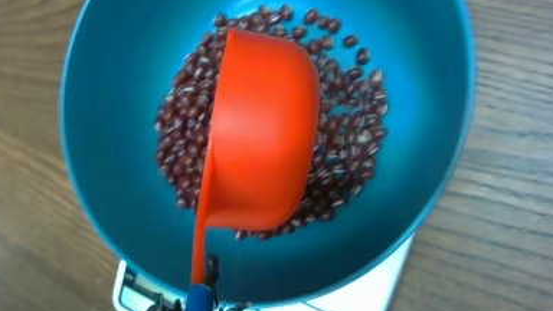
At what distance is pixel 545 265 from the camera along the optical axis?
0.23 meters

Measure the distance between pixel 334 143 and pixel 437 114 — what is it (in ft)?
0.16

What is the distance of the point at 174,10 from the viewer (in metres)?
0.24

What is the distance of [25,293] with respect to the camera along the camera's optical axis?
1.068 feet

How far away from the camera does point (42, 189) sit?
0.33m

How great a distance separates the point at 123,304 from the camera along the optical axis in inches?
11.14

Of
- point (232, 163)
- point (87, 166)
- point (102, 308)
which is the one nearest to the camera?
point (232, 163)

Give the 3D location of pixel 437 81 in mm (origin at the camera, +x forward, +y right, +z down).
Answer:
(189, 60, -28)

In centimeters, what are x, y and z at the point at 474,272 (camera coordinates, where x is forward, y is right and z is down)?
(24.3, 9.6, 5.8)

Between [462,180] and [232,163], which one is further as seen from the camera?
[462,180]

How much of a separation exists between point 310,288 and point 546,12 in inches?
7.16

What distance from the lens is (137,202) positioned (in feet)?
0.72

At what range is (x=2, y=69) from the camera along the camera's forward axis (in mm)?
351

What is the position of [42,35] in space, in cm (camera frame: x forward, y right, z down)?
(34.1, -18.1, -9.4)

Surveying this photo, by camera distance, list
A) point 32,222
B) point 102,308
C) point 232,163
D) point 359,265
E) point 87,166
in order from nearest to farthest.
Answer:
1. point 232,163
2. point 359,265
3. point 87,166
4. point 102,308
5. point 32,222

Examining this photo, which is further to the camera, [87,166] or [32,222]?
[32,222]

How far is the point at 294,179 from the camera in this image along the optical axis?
148 millimetres

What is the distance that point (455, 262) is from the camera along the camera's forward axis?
0.25 m

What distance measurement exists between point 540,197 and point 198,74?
17.6cm

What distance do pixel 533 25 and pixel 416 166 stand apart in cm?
10.9

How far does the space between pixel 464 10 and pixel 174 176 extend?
0.15 meters

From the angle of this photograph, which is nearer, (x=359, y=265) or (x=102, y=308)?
(x=359, y=265)

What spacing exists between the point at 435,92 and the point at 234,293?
0.11 metres
